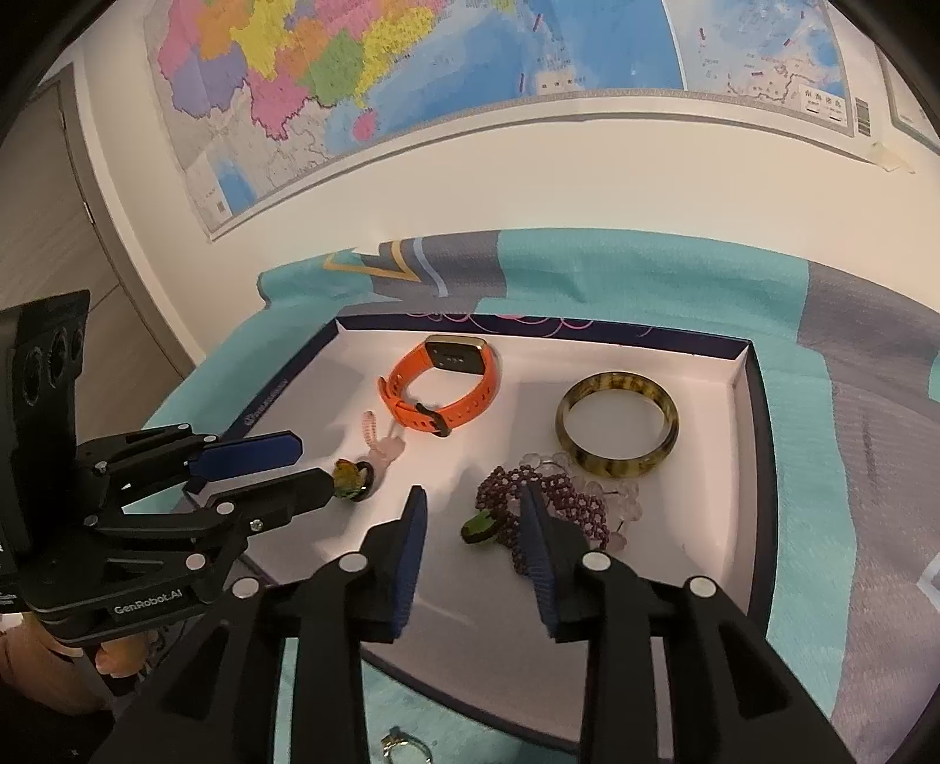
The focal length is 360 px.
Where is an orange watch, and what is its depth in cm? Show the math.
Position in the image: (442, 351)
Endpoints: (397, 421), (489, 346)
Size in pixels = √((489 - 397)² + (421 - 346)²) = 119 px
Real size ≈ 6.7 cm
Depth = focal length · real size / size in pixels = 360 · 6.7 / 119 = 20.3 cm
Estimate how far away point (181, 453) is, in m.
0.129
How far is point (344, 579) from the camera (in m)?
0.069
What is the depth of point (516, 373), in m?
0.213
